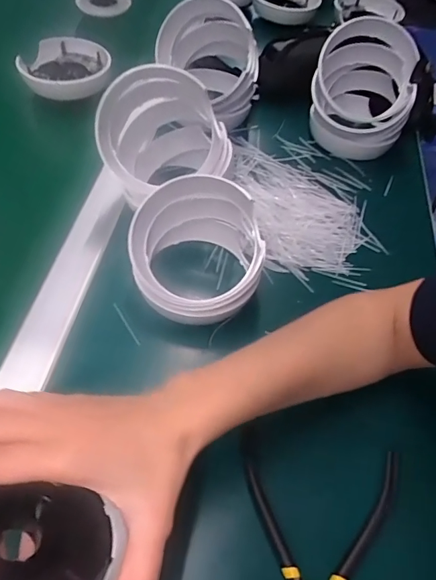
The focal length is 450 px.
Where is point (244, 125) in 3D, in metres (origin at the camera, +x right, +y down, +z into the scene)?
(0.036, -0.222, 0.605)

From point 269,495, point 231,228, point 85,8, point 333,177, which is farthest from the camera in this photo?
point 85,8

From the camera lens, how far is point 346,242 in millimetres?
486

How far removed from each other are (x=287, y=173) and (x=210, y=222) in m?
0.149

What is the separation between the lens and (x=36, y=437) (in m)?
0.230

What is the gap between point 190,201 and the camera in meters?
0.427

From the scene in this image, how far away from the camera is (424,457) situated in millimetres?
350

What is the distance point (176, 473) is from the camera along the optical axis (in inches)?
9.54

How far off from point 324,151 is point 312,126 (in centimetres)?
3.8

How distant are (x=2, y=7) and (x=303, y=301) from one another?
0.654m

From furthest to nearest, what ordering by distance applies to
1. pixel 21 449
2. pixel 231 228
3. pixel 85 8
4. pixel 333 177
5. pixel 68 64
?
pixel 85 8 > pixel 68 64 > pixel 333 177 > pixel 231 228 > pixel 21 449

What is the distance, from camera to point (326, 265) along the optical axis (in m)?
0.466

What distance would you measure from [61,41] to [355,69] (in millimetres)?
402

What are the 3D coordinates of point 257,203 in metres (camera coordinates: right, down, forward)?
(0.044, -0.096, 0.499)

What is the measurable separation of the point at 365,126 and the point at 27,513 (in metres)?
0.512

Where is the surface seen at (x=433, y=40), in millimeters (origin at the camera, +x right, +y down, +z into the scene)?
(574, -665, 1192)

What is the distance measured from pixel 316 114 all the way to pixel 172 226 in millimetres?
263

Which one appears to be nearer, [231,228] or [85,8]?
[231,228]

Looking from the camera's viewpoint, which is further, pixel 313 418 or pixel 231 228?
pixel 231 228

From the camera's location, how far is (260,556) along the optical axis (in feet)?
1.023

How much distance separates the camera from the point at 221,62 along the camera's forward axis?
62.7 cm

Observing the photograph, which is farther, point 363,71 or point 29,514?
point 363,71

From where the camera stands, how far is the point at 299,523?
328 millimetres
